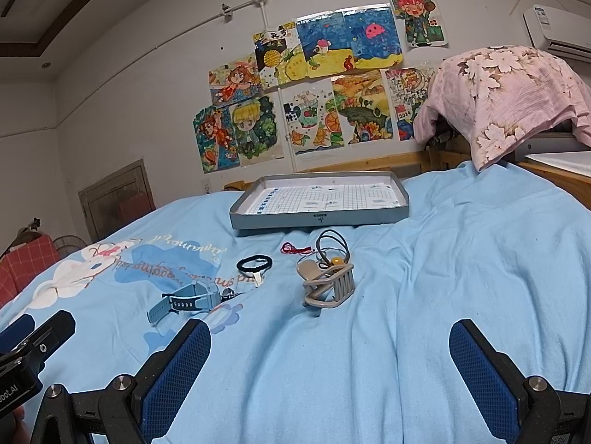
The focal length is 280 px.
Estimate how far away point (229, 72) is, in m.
1.31
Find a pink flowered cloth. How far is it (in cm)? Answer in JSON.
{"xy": [500, 97], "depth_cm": 52.3}
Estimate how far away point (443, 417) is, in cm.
15.8
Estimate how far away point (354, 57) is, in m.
1.21
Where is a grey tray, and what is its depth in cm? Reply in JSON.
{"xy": [354, 215], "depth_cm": 51.2}
